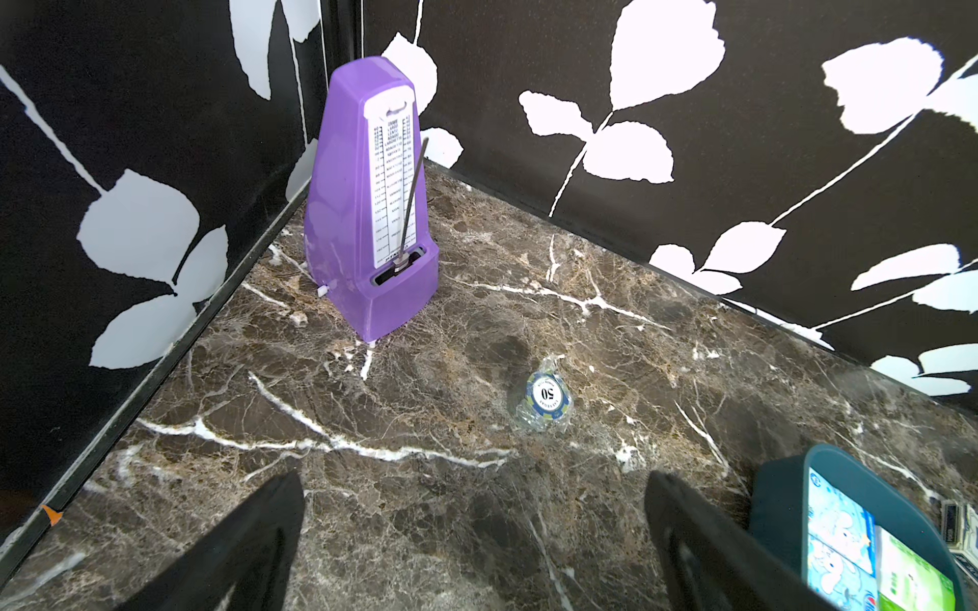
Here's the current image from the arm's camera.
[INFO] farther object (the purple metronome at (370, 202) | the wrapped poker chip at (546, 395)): wrapped poker chip
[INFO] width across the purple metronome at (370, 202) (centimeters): 9.1
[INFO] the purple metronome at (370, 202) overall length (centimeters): 20.2
